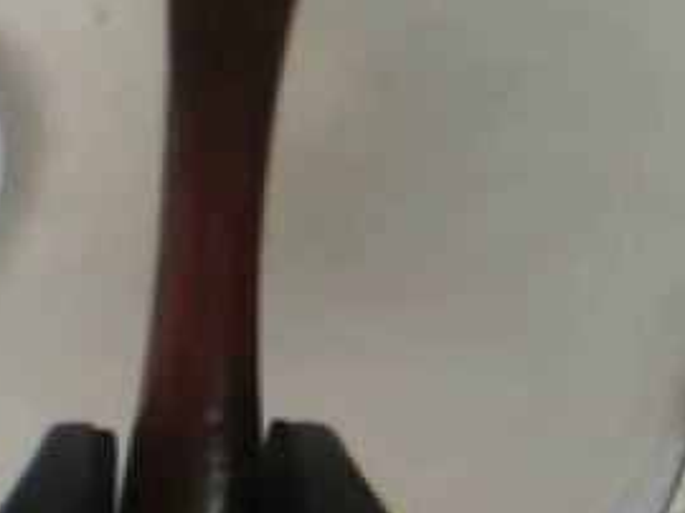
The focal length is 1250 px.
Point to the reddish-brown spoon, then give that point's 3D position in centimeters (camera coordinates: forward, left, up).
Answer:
(216,209), at (9.7, 1.0, 0.4)

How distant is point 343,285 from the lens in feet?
0.903

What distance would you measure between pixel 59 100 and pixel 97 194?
2.2 cm

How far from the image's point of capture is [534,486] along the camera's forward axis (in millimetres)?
397

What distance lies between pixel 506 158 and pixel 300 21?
0.084 metres

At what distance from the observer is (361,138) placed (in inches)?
9.91

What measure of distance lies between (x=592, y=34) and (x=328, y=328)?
0.290ft

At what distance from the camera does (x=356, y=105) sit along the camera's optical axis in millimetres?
245

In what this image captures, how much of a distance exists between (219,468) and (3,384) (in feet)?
0.413

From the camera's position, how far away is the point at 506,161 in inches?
11.46

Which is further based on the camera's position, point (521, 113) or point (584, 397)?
point (584, 397)

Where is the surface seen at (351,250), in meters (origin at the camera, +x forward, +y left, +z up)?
(0.270, -0.002, 0.001)

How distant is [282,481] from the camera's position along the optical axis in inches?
4.12

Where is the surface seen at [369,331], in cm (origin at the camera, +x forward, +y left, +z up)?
(29.1, -0.6, -1.7)

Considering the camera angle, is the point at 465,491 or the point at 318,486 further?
the point at 465,491

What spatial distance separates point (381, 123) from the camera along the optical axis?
9.96 inches

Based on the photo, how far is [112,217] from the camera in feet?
0.709

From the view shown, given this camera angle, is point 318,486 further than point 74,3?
No
